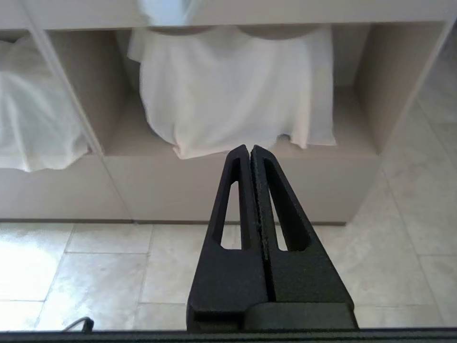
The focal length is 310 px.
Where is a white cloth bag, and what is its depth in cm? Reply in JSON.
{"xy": [236, 87], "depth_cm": 82.6}
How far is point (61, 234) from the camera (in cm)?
123.0
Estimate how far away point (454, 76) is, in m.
1.73
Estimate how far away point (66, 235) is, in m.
1.23
